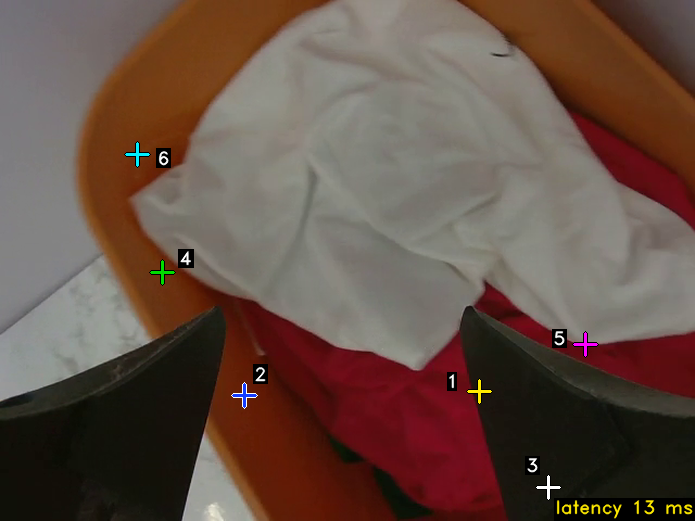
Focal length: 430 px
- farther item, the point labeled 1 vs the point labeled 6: point labeled 6
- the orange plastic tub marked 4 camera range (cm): 26.2
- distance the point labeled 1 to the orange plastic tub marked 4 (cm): 20.6
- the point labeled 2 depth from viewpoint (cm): 24.6
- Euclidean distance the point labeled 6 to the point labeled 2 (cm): 16.9
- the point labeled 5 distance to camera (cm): 22.5
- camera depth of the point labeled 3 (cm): 8.6
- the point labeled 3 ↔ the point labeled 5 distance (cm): 16.3
